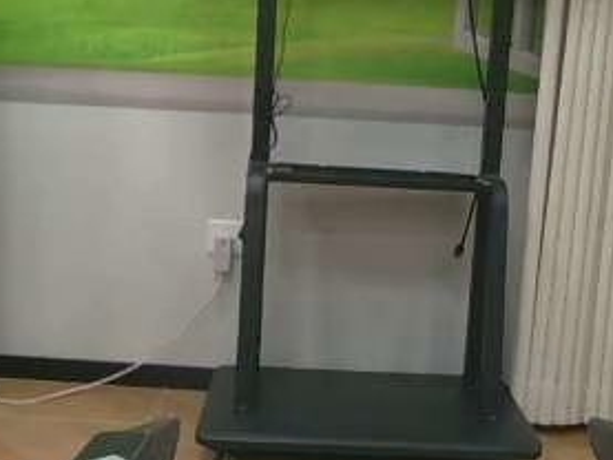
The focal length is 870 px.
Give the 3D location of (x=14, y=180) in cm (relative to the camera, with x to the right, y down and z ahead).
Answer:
(-69.6, -11.9, 209.4)

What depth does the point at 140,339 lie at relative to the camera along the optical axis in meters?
2.150

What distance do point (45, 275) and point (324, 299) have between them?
0.681 metres

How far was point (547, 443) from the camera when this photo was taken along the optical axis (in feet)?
6.346

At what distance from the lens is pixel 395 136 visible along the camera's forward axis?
6.672ft

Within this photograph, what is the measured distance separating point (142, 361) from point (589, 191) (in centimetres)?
114.0

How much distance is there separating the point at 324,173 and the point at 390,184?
144 millimetres

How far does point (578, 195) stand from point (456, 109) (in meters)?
0.346

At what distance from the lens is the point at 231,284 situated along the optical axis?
2.115 m

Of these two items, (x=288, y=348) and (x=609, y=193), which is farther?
(x=288, y=348)

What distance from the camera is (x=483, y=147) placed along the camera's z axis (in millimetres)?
1930

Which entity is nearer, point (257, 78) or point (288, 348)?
point (257, 78)

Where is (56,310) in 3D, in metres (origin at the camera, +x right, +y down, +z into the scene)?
(-0.612, 0.198, 2.149)

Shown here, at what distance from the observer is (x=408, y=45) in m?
1.995

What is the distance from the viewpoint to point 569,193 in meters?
1.900

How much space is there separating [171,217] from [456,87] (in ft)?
2.437

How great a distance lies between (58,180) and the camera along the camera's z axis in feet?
6.853

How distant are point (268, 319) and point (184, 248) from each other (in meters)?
0.267

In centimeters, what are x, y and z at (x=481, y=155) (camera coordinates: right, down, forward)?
(39.4, -16.8, 194.1)

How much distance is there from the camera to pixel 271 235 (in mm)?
2089
